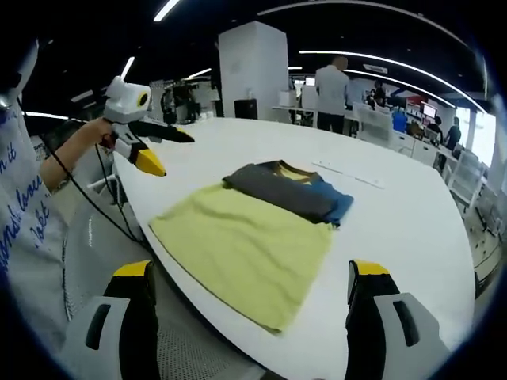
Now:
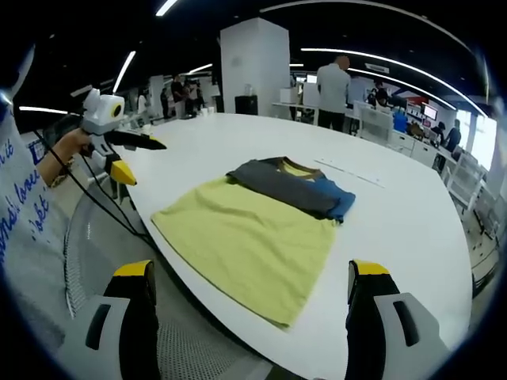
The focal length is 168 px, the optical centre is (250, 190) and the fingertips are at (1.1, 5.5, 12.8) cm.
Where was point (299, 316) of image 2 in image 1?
[293, 321]
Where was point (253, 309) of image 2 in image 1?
[246, 314]
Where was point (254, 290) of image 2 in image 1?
[248, 295]
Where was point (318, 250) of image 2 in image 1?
[314, 254]
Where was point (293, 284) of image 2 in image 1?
[287, 289]
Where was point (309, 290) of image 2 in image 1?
[303, 294]
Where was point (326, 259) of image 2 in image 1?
[322, 263]
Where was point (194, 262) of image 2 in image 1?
[189, 267]
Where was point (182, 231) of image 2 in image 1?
[178, 236]
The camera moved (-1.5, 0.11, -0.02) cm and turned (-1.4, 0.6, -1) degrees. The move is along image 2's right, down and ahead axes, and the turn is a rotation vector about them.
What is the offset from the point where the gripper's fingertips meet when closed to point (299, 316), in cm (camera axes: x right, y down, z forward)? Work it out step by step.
In image 1: (293, 321)
Lens distortion: too large to triangulate
Estimated depth ≈ 18.1 cm
Right of the camera ≈ 6.9 cm
Down from the camera ≈ 18.0 cm
Offset = (right, down, depth) - fingertips = (6.9, 18.0, 18.1) - (1.1, 5.5, 12.8) = (5.8, 12.5, 5.3) cm
Would closing now pinch that exact spot? no
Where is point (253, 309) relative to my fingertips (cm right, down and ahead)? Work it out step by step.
In image 1: (246, 314)
Lens distortion: too large to triangulate
Estimated depth ≈ 19.5 cm
Right of the camera ≈ 0.4 cm
Down from the camera ≈ 17.1 cm
Offset = (right, down, depth) - fingertips = (0.4, 17.1, 19.5) - (1.1, 5.5, 12.8) = (-0.7, 11.6, 6.7) cm
Would closing now pinch that exact spot? no
